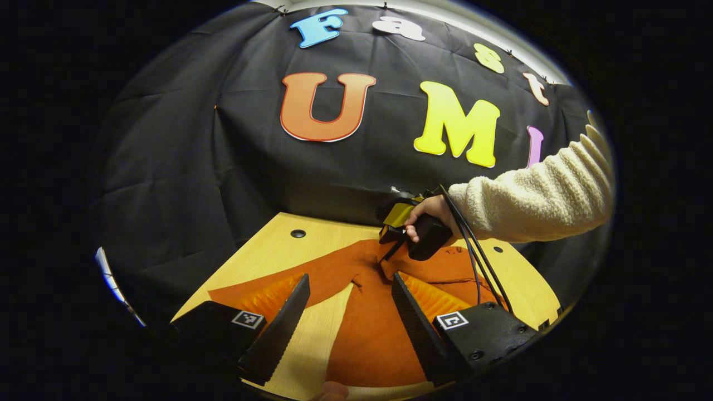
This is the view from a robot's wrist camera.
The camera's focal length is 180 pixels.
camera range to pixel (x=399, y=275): 14cm
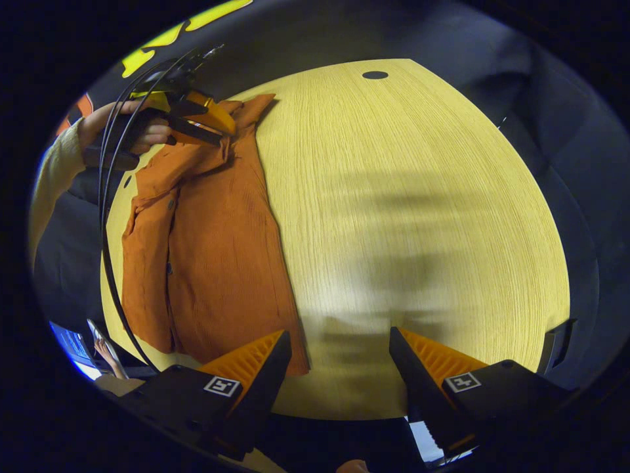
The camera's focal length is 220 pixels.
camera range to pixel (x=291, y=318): 20cm
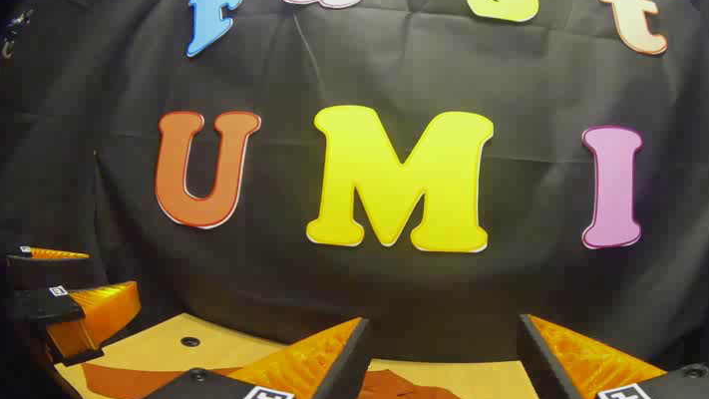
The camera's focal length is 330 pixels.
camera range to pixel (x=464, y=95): 48cm
